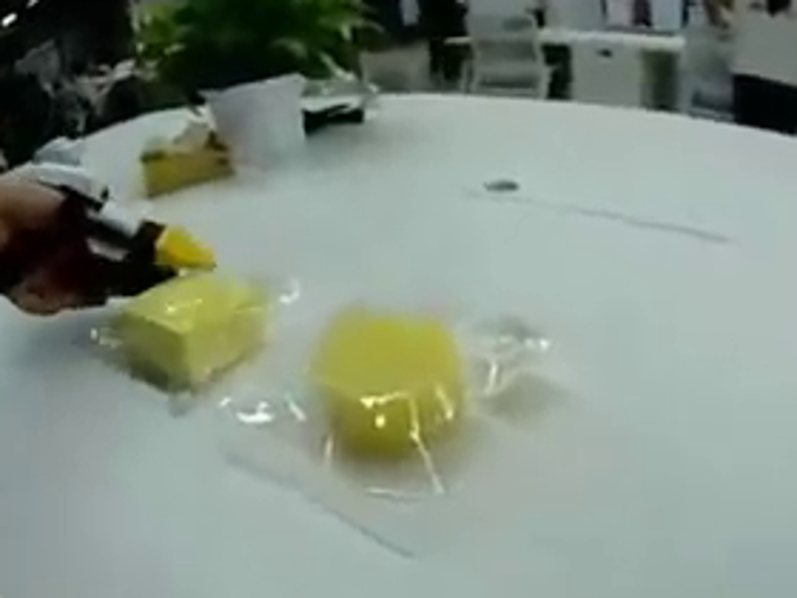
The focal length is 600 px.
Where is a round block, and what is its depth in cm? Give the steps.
Position in the image: (388, 380)
Edge pixels: (314, 385), (468, 385)
Apparent size = 468 - 314 = 154 px
Real size: about 7.7 cm
Depth = focal length * real size / apparent size = 600 * 7.7 / 154 = 30.0 cm
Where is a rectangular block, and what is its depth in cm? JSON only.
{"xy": [189, 326], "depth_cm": 35.9}
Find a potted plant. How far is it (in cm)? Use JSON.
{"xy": [249, 27], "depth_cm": 71.8}
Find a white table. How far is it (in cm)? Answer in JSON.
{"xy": [738, 434], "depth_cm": 28.1}
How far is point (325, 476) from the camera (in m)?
0.293
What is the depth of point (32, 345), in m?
0.456
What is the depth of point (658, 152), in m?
0.724
